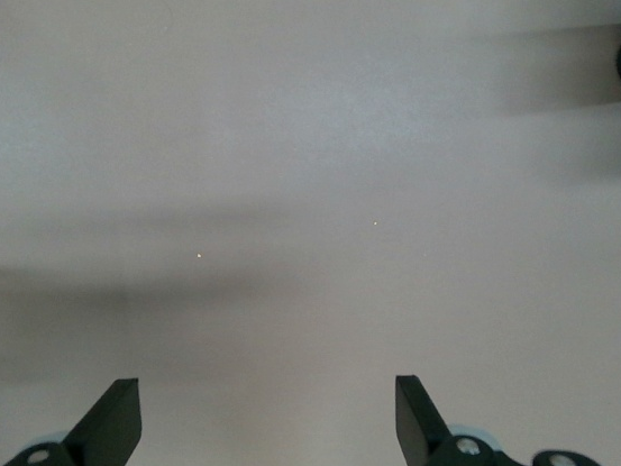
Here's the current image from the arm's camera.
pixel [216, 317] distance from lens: 61.5 cm
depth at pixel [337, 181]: 58.7 cm
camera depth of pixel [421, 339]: 63.0 cm
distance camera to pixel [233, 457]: 65.6 cm
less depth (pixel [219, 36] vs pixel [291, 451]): pixel [219, 36]
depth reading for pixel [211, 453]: 65.4 cm
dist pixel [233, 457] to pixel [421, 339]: 33.5 cm
